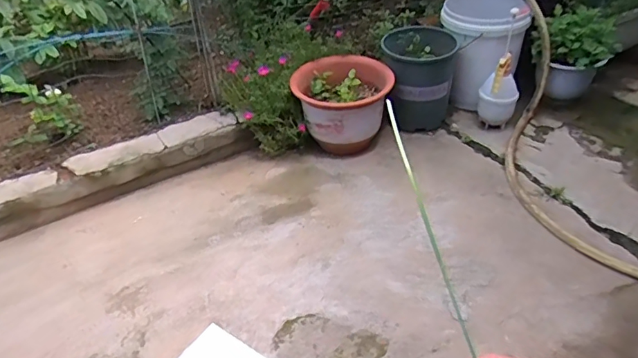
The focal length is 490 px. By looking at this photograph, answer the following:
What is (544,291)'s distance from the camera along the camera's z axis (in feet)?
4.259

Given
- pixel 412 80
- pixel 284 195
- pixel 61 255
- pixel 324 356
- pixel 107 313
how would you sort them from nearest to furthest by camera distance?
1. pixel 324 356
2. pixel 107 313
3. pixel 61 255
4. pixel 284 195
5. pixel 412 80

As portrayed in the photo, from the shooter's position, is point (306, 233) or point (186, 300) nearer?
point (186, 300)

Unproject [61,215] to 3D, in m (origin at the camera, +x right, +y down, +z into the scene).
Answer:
(-0.805, 0.116, 1.534)

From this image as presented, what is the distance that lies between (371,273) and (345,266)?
7.3 cm

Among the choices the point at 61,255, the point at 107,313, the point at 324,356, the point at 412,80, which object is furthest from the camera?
the point at 412,80

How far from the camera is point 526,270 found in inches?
53.02

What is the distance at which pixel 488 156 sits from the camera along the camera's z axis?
1.771m

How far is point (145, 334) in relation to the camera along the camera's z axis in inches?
47.61

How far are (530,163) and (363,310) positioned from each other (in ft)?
2.816

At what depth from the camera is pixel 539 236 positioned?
4.654ft

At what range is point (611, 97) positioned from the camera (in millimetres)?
2157

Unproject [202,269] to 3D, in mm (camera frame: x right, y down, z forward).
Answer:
(-325, 251, 1365)

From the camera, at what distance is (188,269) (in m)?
1.368

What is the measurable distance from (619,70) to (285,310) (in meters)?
2.077

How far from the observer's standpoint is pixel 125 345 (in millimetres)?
1192

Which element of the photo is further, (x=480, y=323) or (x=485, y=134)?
(x=485, y=134)

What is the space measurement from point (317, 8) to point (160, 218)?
36.82 inches

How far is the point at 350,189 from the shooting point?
5.239 feet

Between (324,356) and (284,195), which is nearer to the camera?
(324,356)

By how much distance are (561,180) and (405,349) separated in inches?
34.44

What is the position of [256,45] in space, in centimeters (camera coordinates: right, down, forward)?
(-22.3, -47.3, 174.1)

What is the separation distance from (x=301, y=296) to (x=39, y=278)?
2.347 feet
